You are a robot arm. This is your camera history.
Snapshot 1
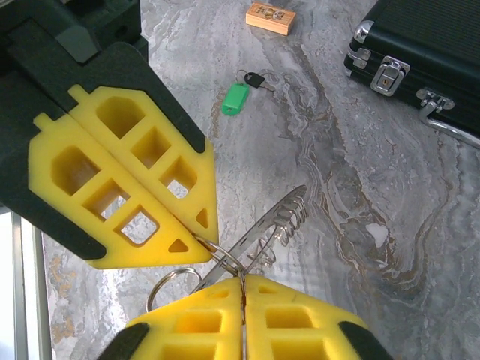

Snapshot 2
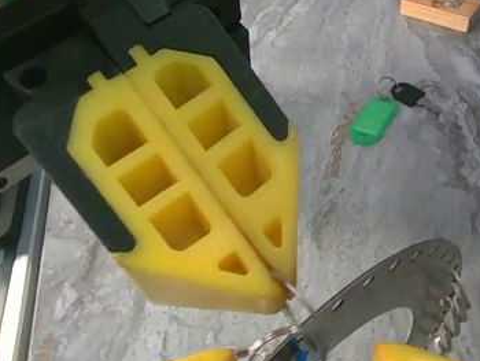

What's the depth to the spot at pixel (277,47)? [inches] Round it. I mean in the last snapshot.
17 in
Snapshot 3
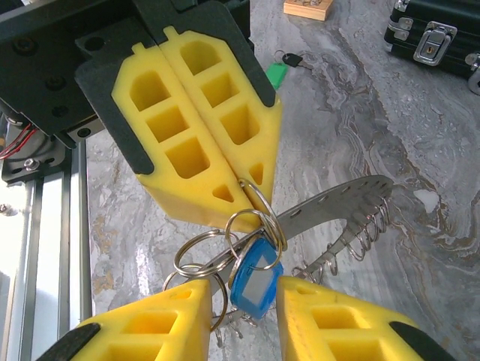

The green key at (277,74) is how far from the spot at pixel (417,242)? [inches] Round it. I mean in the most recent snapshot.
9 in
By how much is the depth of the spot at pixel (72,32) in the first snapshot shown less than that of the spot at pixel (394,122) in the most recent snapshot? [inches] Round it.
8 in
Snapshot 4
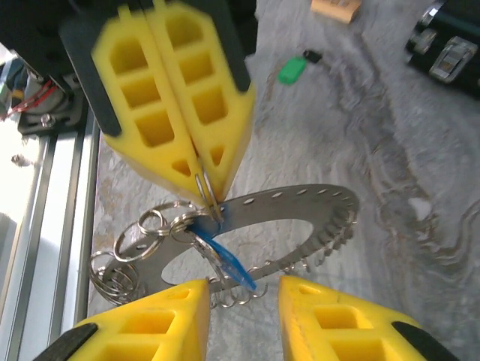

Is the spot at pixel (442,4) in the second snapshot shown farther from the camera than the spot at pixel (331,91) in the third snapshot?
Yep
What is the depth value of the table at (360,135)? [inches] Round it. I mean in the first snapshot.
12 in
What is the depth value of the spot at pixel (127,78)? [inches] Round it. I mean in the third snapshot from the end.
5 in
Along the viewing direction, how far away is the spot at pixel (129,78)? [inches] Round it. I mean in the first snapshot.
3 in
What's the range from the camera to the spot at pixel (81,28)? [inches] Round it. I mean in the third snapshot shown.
4 in
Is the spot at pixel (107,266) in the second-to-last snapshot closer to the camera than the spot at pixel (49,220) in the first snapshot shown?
Nope
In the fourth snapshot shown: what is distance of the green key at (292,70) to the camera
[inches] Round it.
14 in
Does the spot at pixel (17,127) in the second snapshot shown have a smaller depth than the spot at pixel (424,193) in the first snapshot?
Yep
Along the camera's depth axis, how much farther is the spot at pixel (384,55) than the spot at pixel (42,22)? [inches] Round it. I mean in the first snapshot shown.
9 in
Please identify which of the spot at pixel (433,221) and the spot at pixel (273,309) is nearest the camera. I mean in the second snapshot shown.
The spot at pixel (273,309)
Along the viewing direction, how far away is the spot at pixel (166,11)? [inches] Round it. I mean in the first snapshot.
16 in
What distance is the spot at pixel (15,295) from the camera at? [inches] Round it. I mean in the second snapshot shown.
13 in
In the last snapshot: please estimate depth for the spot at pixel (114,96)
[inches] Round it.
4 in
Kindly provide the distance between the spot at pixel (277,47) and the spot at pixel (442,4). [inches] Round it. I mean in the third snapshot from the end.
5 in
